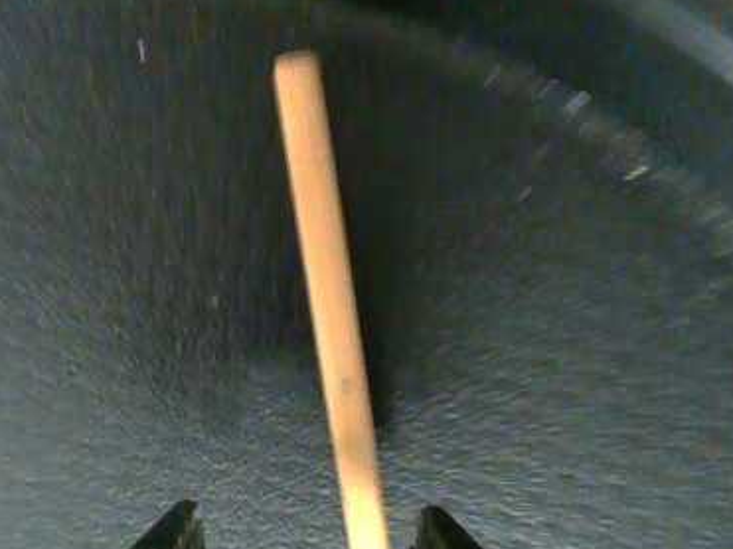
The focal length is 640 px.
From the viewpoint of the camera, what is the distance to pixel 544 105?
11.6 centimetres

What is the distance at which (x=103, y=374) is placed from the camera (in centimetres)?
11.3

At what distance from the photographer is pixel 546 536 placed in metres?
0.123

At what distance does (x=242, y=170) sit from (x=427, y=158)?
3.3 cm

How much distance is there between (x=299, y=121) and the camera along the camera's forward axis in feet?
0.364

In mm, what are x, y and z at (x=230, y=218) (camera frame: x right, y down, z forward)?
(-25, -10, 114)

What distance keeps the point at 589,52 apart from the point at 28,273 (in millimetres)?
105

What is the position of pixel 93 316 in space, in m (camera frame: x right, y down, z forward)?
(-0.050, 0.008, 0.112)

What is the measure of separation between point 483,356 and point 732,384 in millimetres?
47

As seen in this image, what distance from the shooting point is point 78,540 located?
11.4cm

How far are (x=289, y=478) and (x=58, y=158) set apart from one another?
7.2 cm

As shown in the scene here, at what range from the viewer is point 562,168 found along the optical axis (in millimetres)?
119

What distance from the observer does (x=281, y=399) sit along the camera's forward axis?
11.7cm

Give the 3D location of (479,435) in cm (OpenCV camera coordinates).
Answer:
(2.1, 3.0, 12.1)

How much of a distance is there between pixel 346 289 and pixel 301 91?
0.035m

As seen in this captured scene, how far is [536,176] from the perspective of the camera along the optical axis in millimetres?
119

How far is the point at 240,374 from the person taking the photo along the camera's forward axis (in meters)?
0.116

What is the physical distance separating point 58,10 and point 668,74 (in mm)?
105
